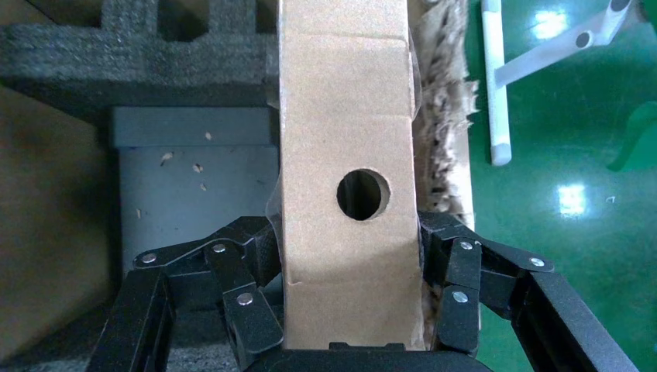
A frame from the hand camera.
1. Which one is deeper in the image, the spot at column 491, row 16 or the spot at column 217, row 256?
spot at column 491, row 16
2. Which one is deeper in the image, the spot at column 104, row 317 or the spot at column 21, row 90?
spot at column 104, row 317
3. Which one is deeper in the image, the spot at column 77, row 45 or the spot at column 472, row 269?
spot at column 77, row 45
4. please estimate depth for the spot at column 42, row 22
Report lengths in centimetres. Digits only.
28.2
